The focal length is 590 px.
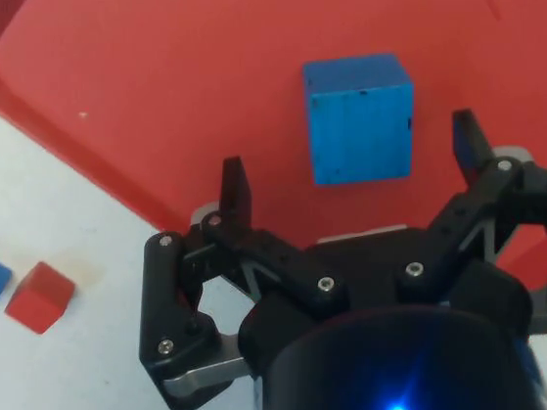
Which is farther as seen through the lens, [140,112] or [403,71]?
[140,112]

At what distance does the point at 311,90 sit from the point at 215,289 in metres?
0.182

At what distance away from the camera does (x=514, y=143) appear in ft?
1.158

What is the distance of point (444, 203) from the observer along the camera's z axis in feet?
1.223

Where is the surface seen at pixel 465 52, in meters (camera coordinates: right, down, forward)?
(0.102, -0.081, 0.325)

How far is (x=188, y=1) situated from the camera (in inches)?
12.16

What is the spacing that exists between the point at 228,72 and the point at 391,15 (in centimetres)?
9.1

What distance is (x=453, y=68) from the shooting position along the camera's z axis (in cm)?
33.0

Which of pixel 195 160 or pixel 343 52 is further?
pixel 195 160

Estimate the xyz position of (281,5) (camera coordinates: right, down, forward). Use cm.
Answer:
(0.4, -10.2, 31.1)

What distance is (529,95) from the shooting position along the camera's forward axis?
1.109 ft

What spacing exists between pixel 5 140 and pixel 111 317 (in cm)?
14.5

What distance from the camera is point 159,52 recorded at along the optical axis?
0.321 m

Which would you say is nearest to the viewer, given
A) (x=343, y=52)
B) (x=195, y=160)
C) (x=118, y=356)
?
(x=343, y=52)

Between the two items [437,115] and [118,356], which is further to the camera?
[118,356]

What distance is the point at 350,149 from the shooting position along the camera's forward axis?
29.3 cm

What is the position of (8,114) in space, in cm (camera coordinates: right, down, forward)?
(-14.2, -4.8, 32.2)

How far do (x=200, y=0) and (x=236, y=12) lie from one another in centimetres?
1.9

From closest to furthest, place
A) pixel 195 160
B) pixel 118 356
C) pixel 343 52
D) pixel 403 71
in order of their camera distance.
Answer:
pixel 403 71 → pixel 343 52 → pixel 195 160 → pixel 118 356

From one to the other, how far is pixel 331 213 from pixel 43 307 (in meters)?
0.189

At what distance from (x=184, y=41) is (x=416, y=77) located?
12.7 centimetres

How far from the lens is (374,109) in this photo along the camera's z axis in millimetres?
283

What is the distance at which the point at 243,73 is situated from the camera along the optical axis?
32.8 cm
